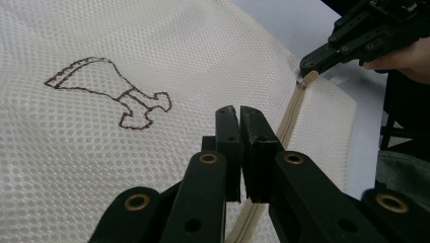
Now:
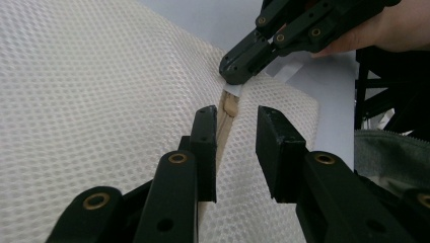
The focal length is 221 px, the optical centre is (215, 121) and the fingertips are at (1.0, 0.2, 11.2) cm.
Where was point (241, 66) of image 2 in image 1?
[316, 63]
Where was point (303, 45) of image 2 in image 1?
[360, 54]
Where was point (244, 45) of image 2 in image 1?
[319, 51]
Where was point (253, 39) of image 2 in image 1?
[325, 48]
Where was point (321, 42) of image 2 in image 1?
[373, 54]
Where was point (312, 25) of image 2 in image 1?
[368, 42]
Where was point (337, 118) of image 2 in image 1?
[367, 126]
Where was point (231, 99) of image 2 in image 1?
[302, 88]
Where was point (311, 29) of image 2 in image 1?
[367, 44]
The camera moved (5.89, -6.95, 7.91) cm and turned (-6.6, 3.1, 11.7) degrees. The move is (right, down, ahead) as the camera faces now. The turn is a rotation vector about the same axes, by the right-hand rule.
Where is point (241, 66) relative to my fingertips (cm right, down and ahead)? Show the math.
In image 1: (316, 63)
Lens distortion: small
Corrected for the turn = (316, 63) rotated by (6.6, -3.1, -11.7) degrees = (289, 18)
Shift in x = 289 - 241 = 48 px
Pixels from centre = 289 - 215 = 74 px
Depth = (focal length × move right - pixels from centre × move ahead) / shift = (221 × 5.89 - 74 × 7.91) / 48 = (1301.69 - 585.34) / 48 = 716.35 / 48 = 14.9 cm
Right of the camera = (x - centre x) × depth / focal length = (241 - 215) × 14.9 / 221 = 1.8 cm
Down from the camera = (y - centre y) × depth / focal length = (66 - 121) × 14.9 / 221 = -3.7 cm
Offset = (right, down, depth) - fingertips = (1.8, -3.7, 14.9) - (1.0, 0.2, 11.2) = (0.8, -3.9, 3.7) cm
Would closing now pinch that exact spot? no
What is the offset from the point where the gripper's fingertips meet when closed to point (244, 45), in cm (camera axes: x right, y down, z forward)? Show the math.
In image 1: (319, 51)
Lens distortion: small
Corrected for the turn = (319, 51) rotated by (6.6, -3.1, -11.7) degrees = (290, 5)
Shift in x = 290 - 244 = 46 px
Pixels from centre = 290 - 215 = 75 px
Depth = (focal length × move right - pixels from centre × move ahead) / shift = (221 × 5.89 - 75 × 7.91) / 46 = (1301.69 - 593.25) / 46 = 708.44 / 46 = 15.4 cm
Right of the camera = (x - centre x) × depth / focal length = (244 - 215) × 15.4 / 221 = 2.0 cm
Down from the camera = (y - centre y) × depth / focal length = (45 - 121) × 15.4 / 221 = -5.3 cm
Offset = (right, down, depth) - fingertips = (2.0, -5.3, 15.4) - (1.0, 0.2, 11.2) = (1.0, -5.5, 4.2) cm
Would closing now pinch that exact spot? no
